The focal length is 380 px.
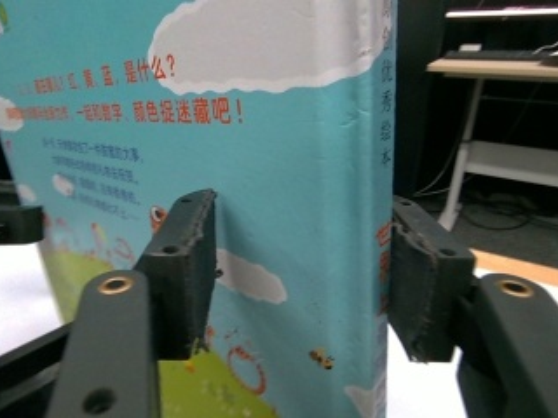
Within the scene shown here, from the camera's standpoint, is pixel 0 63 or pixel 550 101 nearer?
pixel 0 63

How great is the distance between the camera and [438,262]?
0.07m

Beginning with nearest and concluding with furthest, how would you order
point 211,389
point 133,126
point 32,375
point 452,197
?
1. point 32,375
2. point 133,126
3. point 211,389
4. point 452,197

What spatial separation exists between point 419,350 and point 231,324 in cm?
5.9

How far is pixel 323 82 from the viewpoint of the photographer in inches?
2.78

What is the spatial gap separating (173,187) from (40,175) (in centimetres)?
14.9

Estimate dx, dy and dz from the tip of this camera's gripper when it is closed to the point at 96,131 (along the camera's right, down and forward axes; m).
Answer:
(-0.081, -0.040, 0.046)

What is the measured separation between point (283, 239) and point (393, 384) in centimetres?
26.9

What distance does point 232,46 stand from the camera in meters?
0.08

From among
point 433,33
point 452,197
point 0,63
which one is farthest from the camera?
point 452,197

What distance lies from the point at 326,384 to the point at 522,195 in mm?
2225

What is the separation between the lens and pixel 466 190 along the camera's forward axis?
80.85 inches

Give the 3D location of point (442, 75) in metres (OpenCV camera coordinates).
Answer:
(0.635, -0.522, 1.507)

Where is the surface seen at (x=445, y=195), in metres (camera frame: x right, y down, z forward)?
(0.851, -0.067, 1.982)

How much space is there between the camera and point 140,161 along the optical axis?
0.437ft

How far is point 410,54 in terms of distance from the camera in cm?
155.0

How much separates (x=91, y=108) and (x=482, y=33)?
1.79 meters

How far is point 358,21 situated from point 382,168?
0.03 metres

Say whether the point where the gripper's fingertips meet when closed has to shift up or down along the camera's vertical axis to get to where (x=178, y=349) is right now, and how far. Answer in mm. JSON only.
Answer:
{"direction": "down", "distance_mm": 22}

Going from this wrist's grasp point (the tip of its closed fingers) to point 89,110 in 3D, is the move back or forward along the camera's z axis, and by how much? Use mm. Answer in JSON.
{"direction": "forward", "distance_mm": 44}

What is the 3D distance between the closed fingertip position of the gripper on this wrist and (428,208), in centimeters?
194.0

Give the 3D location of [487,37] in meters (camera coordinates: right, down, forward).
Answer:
(0.840, -0.695, 1.562)

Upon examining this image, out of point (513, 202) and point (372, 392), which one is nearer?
point (372, 392)

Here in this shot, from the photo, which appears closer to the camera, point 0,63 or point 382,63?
point 382,63

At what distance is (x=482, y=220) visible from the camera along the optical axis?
1873mm

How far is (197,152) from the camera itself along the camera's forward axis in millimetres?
99

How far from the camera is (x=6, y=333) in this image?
0.36m
